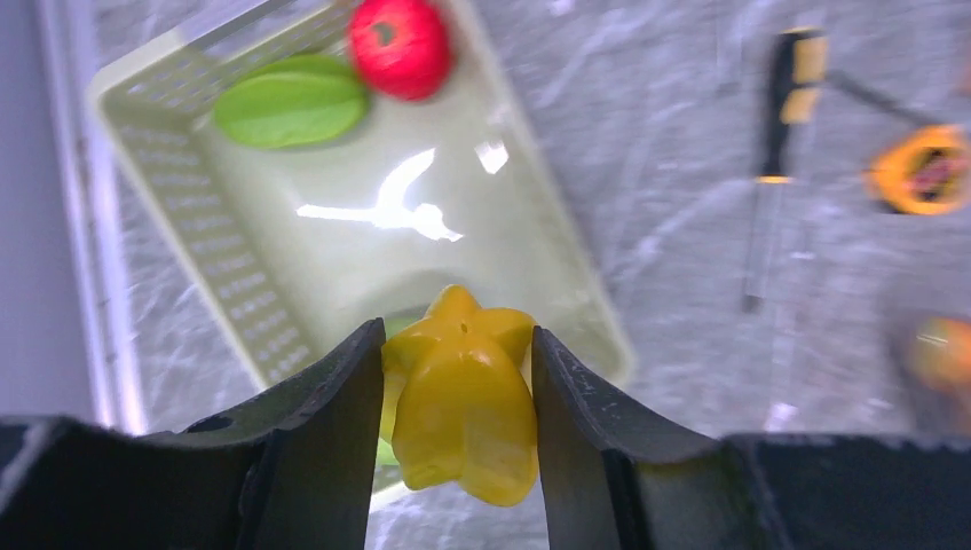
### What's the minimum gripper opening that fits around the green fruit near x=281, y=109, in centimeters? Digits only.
4.4

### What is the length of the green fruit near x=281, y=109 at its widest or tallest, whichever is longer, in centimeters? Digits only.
9.4

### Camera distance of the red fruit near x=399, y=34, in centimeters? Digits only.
28.1

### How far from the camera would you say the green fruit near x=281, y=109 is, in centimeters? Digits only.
30.5

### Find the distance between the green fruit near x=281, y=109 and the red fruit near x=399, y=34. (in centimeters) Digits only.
8.8

